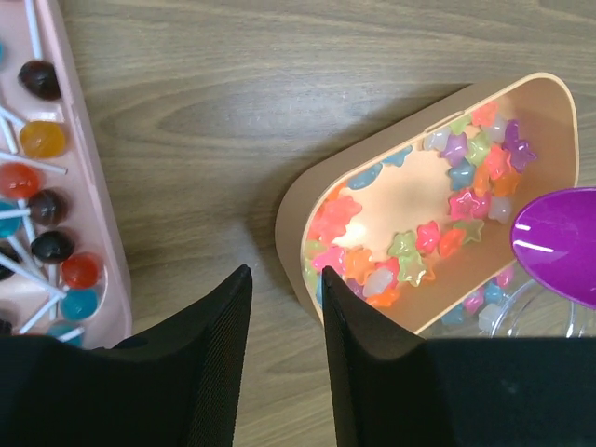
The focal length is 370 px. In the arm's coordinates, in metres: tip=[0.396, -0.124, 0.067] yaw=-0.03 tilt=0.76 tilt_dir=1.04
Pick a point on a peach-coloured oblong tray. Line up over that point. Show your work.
Peach-coloured oblong tray: at (291, 209)
Going straight down, the gripper lands at: (249, 244)
Gap right in the picture ~ 0.012 m
Gap up in the picture ~ 0.021 m
Picture right, in the arm's axes = (cos(yaw), sin(yaw)) = (cos(-0.03), sin(-0.03)) = (1.000, -0.030)
Picture up, in the arm's axes = (-sin(yaw), cos(yaw)) = (0.030, 1.000)
Move = gap right * picture right + gap up * picture up = 0.012 * (1.000, -0.030) + 0.021 * (0.030, 1.000) = (0.013, 0.021) m
Goal = tip + move = (0.396, -0.124) + (0.013, 0.021) = (0.409, -0.103) m
Length of the move = sqrt(0.013**2 + 0.021**2) = 0.025 m
Already lined up (within 0.02 m)? 0.025 >= 0.02, so no
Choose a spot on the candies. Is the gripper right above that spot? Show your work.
Candies: at (460, 206)
Going straight down, the gripper lands at: (249, 244)
Gap right in the picture ~ 0.140 m
Gap up in the picture ~ 0.011 m
Picture right, in the arm's axes = (cos(yaw), sin(yaw)) = (cos(-0.03), sin(-0.03)) = (1.000, -0.030)
Picture up, in the arm's axes = (-sin(yaw), cos(yaw)) = (0.030, 1.000)
Move = gap right * picture right + gap up * picture up = 0.140 * (1.000, -0.030) + 0.011 * (0.030, 1.000) = (0.140, 0.007) m
Goal = tip + move = (0.396, -0.124) + (0.140, 0.007) = (0.536, -0.117) m
Length of the move = sqrt(0.140**2 + 0.007**2) = 0.140 m
Lined up (within 0.02 m)? 0.140 >= 0.02, so no
